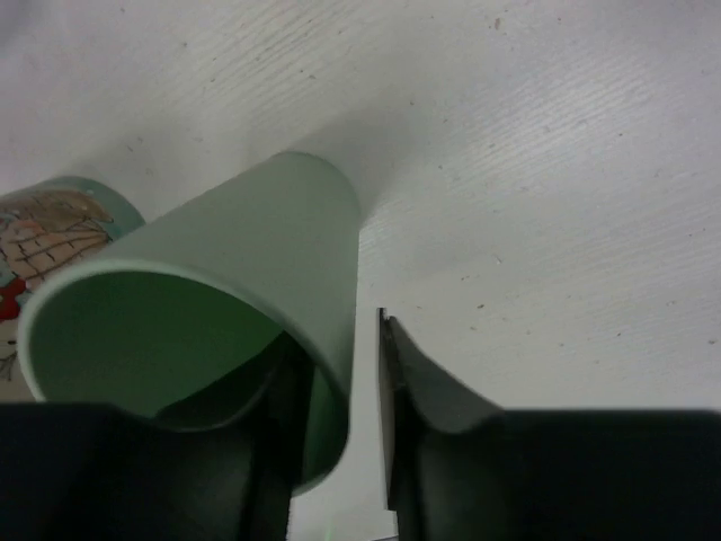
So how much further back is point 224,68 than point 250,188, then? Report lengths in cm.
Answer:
around 4.8 centimeters
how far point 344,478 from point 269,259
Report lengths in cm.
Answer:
around 27.8 centimeters
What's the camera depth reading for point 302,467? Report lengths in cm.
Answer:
around 11.7 centimeters
